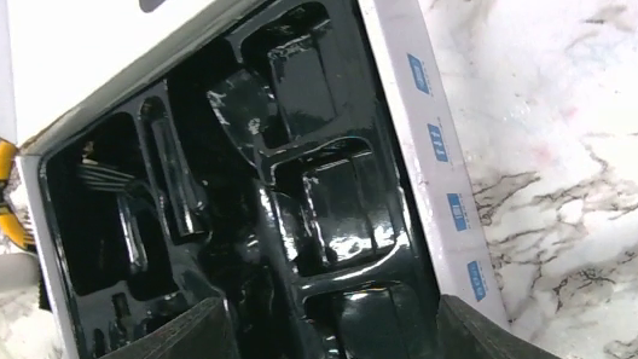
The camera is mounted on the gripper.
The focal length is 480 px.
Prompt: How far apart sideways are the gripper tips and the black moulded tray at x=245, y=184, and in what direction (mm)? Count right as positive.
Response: -40

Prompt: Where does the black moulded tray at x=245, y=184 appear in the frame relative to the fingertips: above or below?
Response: above

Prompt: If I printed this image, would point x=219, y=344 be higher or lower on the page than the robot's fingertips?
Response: lower

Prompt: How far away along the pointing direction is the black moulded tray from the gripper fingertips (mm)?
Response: 77

